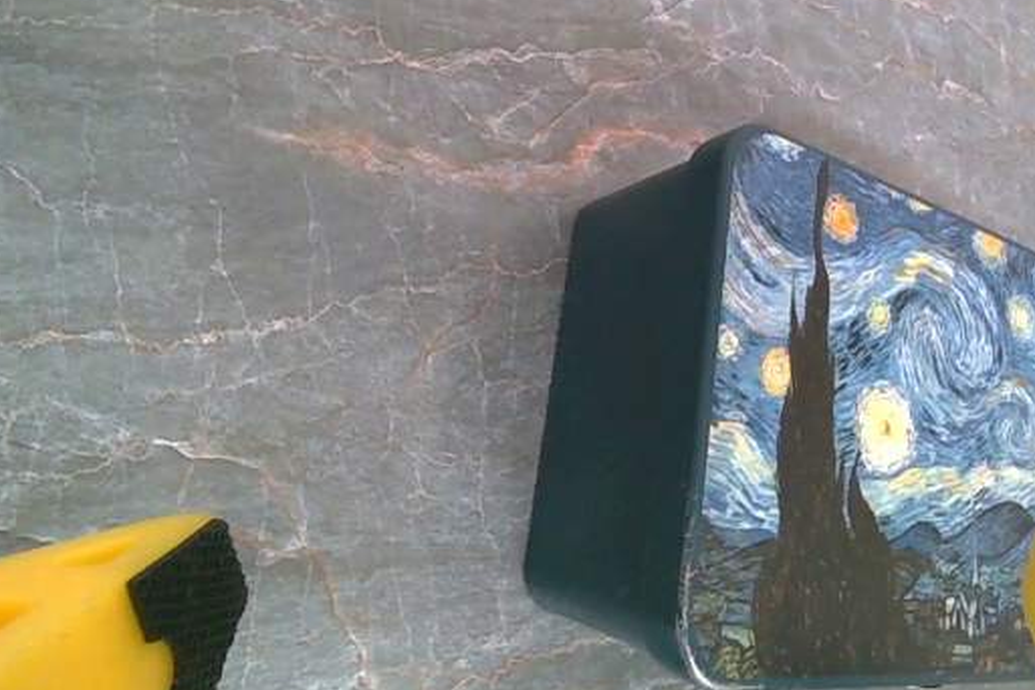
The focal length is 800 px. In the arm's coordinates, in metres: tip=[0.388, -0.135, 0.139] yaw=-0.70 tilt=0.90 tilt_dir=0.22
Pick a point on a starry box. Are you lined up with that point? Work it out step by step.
Starry box: at (824, 390)
Where the gripper would land if lowered straight down: (323, 496)
Error right in the image ≈ 0.096 m
Error up in the image ≈ 0.024 m
Image right, in the arm's axes = (cos(yaw), sin(yaw)) = (cos(-0.70), sin(-0.70)) = (0.765, -0.644)
Image up, in the arm's axes = (-sin(yaw), cos(yaw)) = (0.644, 0.765)
Move = error right × image right + error up × image up = 0.096 × (0.765, -0.644) + 0.024 × (0.644, 0.765) = (0.089, -0.043) m
Goal = tip + move = (0.388, -0.135) + (0.089, -0.043) = (0.477, -0.178) m
Length of the move = √(0.089² + (-0.043)²) = 0.099 m
Lined up (within 0.02 m)? 0.099 ≥ 0.02, so no
